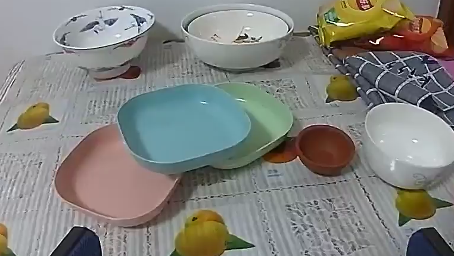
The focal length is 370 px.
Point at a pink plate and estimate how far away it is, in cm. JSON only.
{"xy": [108, 186], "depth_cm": 39.6}
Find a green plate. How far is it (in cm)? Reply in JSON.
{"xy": [264, 123], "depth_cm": 50.0}
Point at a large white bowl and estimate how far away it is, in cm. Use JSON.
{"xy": [236, 34], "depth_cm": 70.0}
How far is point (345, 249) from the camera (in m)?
0.348
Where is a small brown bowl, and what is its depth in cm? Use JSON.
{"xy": [325, 148], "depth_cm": 45.1}
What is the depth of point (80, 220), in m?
0.361
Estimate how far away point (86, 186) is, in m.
0.395
